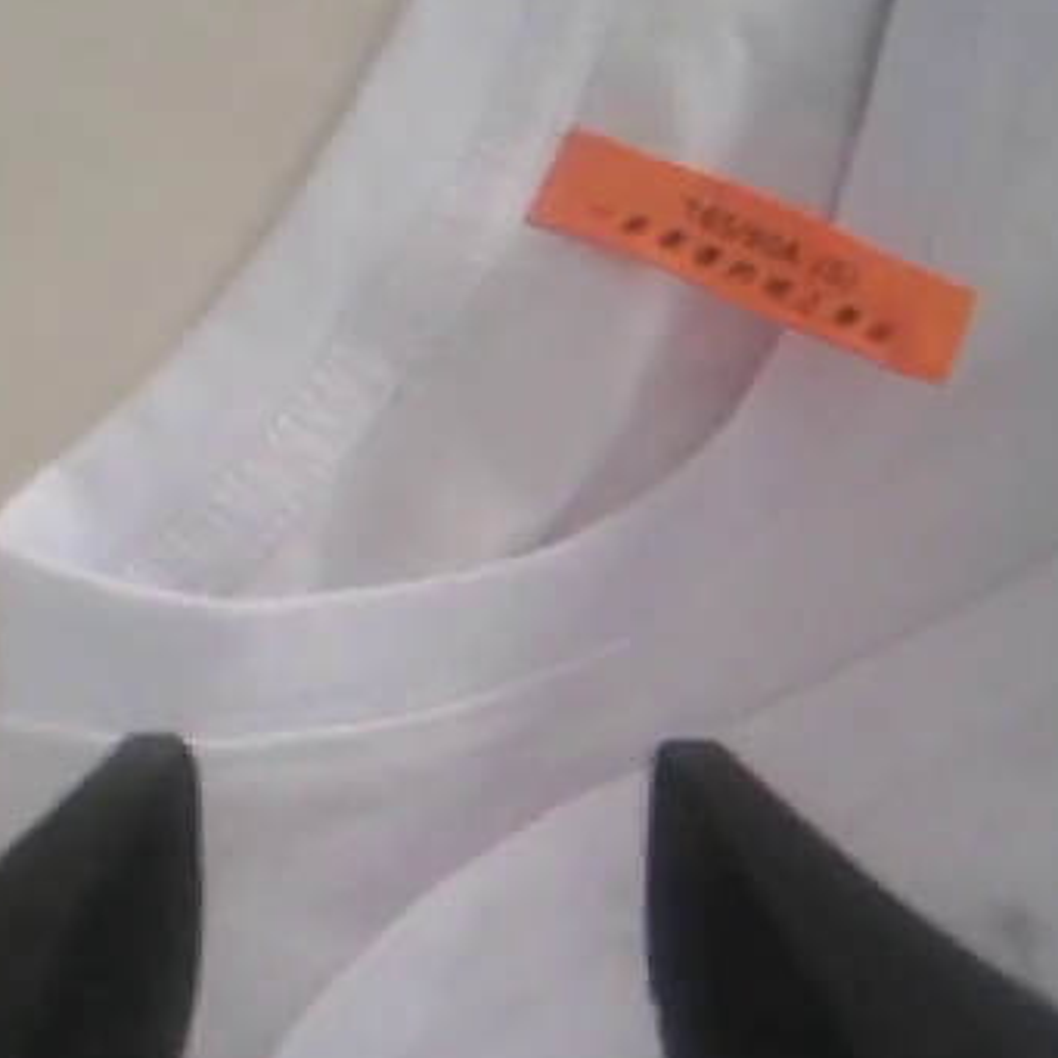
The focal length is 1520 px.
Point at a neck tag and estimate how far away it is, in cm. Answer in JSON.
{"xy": [752, 255], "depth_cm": 19.1}
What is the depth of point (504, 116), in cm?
19.6
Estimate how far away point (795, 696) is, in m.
0.212
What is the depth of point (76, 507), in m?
0.181
